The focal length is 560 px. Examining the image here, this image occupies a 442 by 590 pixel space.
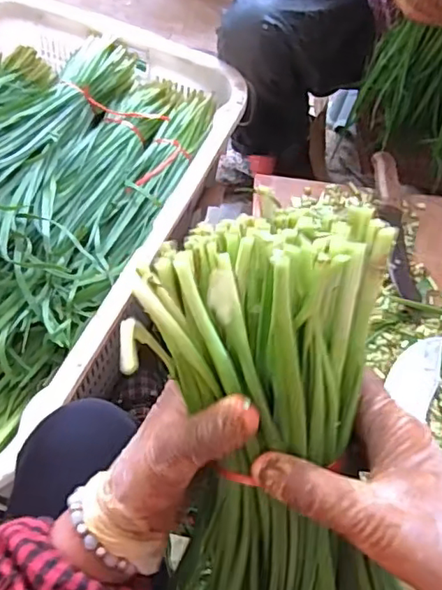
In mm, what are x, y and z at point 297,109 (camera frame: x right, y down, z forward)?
(137, -333, 988)

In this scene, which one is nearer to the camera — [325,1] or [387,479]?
[387,479]

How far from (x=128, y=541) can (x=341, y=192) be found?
2.011ft

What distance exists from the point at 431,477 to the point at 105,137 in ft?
2.147

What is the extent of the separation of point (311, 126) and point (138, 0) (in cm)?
66.2

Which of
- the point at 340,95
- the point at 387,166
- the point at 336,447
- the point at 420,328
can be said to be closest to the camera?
the point at 336,447

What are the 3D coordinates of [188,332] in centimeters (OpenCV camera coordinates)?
(-1.6, 1.8, 27.7)

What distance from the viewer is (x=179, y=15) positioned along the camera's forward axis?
55.83 inches

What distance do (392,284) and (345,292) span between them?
488 millimetres

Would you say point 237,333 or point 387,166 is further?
point 387,166

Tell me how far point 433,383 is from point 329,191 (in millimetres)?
307

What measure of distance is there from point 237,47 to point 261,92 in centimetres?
7.6

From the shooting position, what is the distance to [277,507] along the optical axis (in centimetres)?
30.9

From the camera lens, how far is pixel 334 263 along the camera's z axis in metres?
0.255

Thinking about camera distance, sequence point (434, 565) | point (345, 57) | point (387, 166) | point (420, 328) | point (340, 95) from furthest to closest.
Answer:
point (340, 95)
point (345, 57)
point (387, 166)
point (420, 328)
point (434, 565)

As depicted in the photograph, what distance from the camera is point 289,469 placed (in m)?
0.283

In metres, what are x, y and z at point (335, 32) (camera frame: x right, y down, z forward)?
(0.175, -0.403, 0.842)

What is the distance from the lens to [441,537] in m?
0.268

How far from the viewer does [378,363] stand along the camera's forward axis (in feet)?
2.210

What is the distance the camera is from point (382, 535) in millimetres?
269

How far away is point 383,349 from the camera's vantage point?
2.252 feet

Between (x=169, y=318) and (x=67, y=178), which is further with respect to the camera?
(x=67, y=178)

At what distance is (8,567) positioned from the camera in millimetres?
315
